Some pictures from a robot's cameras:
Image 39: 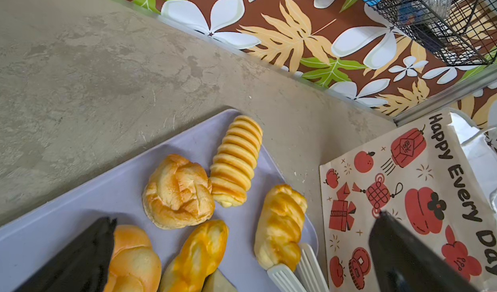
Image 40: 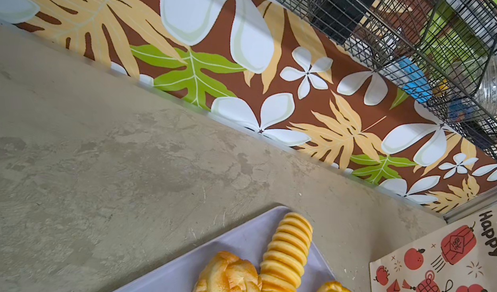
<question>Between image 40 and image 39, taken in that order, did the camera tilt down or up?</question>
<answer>down</answer>
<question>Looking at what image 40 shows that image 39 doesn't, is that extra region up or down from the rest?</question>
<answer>up</answer>
